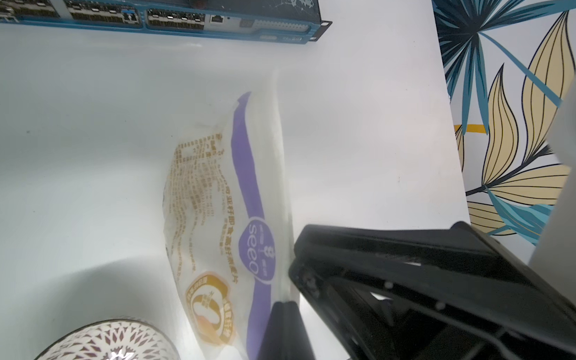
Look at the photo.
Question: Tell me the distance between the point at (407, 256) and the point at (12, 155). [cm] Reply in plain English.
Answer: The real-world distance between the point at (407, 256) and the point at (12, 155) is approximately 32.4 cm.

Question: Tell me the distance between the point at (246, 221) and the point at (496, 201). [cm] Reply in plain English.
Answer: The real-world distance between the point at (246, 221) and the point at (496, 201) is approximately 59.2 cm.

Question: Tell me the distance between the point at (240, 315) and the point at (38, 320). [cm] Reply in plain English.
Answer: The real-world distance between the point at (240, 315) and the point at (38, 320) is approximately 22.9 cm.

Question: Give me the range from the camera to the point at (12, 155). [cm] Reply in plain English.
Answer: The point at (12, 155) appears at a camera distance of 20.8 cm.

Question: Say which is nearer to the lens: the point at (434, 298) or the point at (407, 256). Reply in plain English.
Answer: In the comparison between the point at (434, 298) and the point at (407, 256), the closer to the camera is the point at (434, 298).

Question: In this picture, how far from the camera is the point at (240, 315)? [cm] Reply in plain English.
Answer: By my estimate, the point at (240, 315) is 11.6 cm from the camera.

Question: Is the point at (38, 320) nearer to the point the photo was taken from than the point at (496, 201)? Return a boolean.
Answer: True

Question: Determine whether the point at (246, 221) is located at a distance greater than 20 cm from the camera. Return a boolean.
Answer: False

